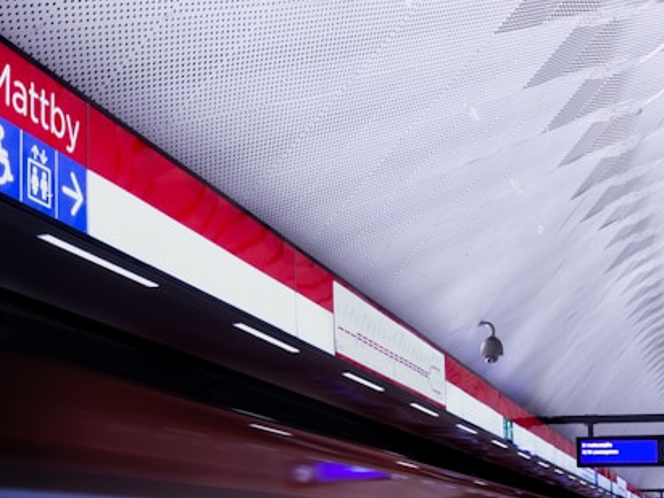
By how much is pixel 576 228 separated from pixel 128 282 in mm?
12025

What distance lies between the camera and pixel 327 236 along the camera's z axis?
37.7 feet

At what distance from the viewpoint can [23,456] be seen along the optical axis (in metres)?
6.62

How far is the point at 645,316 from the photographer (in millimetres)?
30465

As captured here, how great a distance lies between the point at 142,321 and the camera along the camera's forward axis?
8250 millimetres

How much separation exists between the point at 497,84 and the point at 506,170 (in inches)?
96.3

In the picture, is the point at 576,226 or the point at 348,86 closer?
the point at 348,86

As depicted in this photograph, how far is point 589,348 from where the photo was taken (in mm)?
27610

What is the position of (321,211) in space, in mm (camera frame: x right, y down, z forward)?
(-93, -345, 10954)

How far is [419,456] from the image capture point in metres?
18.0

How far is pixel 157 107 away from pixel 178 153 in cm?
80

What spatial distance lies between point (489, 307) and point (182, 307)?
10621 millimetres

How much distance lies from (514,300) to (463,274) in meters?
3.65

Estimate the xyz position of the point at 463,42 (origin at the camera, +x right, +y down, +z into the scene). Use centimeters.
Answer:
(115, -180, 1013)

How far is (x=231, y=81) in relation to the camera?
8.39 metres

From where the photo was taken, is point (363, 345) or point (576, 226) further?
point (576, 226)

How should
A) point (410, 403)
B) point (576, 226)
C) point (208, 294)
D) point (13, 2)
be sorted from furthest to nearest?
1. point (576, 226)
2. point (410, 403)
3. point (208, 294)
4. point (13, 2)

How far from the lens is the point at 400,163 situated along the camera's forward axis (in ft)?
37.2

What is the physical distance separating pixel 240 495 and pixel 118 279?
10.8 ft

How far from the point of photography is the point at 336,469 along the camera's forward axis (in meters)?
12.8

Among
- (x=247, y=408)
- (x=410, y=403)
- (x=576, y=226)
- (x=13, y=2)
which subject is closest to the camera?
(x=13, y=2)

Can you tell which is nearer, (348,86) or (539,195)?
(348,86)

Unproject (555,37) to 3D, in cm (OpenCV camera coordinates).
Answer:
(224, -211, 1156)
